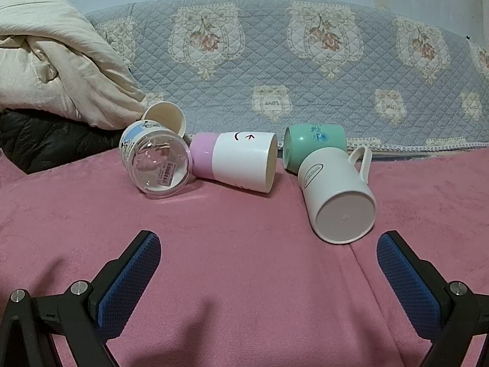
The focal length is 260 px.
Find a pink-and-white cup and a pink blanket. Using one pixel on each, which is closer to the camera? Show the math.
Pink-and-white cup: pixel (234, 160), depth ≈ 30.9 cm
Pink blanket: pixel (270, 294), depth ≈ 18.0 cm
Compare the depths: 18.0 < 30.9
Closer to the camera: pink blanket
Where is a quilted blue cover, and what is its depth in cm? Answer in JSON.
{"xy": [312, 63], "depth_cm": 57.5}
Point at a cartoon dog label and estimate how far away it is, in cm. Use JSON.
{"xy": [137, 132], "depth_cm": 28.1}
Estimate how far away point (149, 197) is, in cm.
28.2
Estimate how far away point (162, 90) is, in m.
0.57
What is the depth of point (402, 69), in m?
0.58
